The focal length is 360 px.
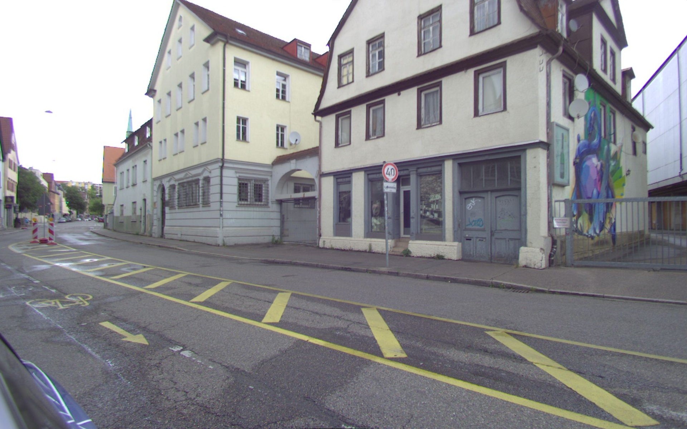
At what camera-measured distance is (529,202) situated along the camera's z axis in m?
10.7

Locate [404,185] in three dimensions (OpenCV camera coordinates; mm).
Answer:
(2765, -1118, 14764)

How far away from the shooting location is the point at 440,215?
519 inches

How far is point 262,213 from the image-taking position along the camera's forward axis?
20695mm

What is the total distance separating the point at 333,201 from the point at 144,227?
2050 centimetres

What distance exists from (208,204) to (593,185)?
18.5m

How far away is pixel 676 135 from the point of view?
106 ft

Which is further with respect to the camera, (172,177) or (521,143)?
(172,177)

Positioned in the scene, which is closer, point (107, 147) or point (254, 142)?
point (254, 142)

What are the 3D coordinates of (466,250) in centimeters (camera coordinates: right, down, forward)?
(442, 124, 1236)

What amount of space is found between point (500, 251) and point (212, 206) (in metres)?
14.6

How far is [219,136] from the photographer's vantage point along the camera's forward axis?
1891 cm

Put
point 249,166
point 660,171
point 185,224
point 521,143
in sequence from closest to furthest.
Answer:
point 521,143, point 249,166, point 185,224, point 660,171

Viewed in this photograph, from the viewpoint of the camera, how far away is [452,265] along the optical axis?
11.4m

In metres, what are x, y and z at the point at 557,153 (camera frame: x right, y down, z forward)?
(6.78, -1.79, 11.03)

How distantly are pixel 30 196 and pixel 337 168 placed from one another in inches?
2877

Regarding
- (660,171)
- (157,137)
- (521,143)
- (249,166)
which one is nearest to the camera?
(521,143)

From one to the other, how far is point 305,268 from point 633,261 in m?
10.6

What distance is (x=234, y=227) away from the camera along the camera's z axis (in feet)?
64.0

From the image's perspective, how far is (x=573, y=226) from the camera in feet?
34.8

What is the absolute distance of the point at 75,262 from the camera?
1262cm

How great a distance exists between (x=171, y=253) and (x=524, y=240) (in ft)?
48.0
